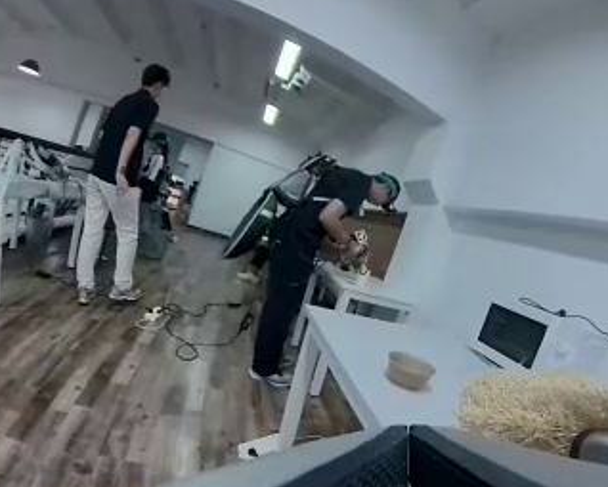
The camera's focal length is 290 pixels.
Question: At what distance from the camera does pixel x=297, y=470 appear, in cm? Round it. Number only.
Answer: 7

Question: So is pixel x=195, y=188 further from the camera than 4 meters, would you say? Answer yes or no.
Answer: Yes

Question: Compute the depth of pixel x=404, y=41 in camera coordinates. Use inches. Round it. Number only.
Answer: 71

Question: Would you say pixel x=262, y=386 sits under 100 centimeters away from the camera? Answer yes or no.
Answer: No

